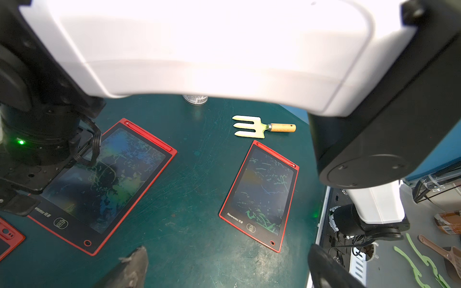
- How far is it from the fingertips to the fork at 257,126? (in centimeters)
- 40 cm
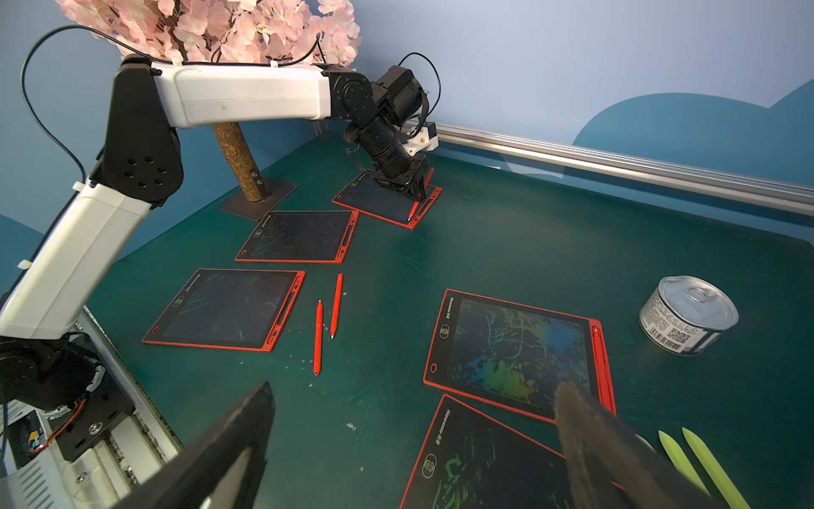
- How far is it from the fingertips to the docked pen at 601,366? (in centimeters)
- 39 cm
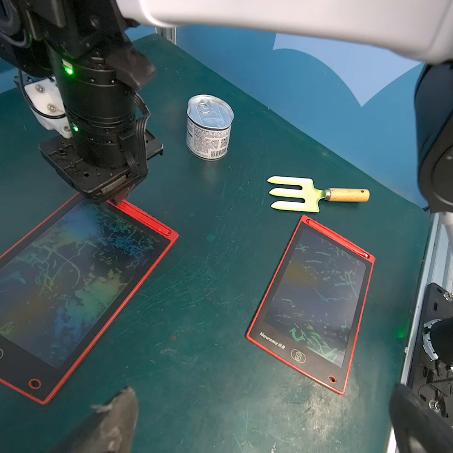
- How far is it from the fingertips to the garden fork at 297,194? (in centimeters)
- 38 cm
